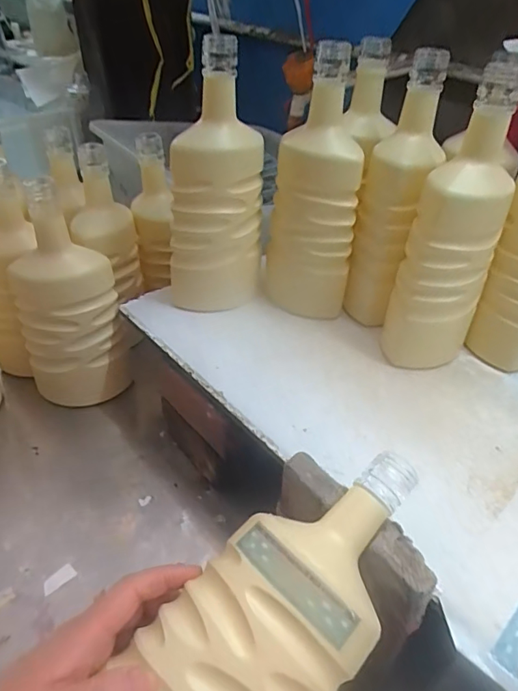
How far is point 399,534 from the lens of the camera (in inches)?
12.19

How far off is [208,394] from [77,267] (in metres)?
0.183

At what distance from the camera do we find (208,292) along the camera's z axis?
0.547 meters

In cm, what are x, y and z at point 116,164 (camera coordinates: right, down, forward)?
(-23.8, -30.2, 84.4)

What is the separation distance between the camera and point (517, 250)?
1.441 feet

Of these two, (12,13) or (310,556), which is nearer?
(310,556)

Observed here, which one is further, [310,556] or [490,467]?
[490,467]

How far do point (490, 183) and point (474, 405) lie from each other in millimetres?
189

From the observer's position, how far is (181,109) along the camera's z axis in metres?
0.808

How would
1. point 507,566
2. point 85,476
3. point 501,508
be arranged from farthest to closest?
point 85,476, point 501,508, point 507,566

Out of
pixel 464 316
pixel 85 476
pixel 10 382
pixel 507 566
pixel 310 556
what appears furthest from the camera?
pixel 10 382

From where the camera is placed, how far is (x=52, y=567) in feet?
1.424

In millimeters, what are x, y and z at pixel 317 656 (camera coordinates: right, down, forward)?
(30, 159, 259)

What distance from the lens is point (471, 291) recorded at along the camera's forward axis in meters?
0.447

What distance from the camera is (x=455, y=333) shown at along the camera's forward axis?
47.4 cm

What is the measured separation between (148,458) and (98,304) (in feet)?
0.563

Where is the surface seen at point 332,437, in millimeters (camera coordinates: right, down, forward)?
(60, 75, 410)

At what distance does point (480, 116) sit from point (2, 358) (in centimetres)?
55.5

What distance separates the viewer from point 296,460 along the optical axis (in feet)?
1.161

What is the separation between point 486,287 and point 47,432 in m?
0.477

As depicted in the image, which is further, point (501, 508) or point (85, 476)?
point (85, 476)

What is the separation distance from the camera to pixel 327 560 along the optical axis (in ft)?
0.930

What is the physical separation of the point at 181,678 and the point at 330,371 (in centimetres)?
28.2
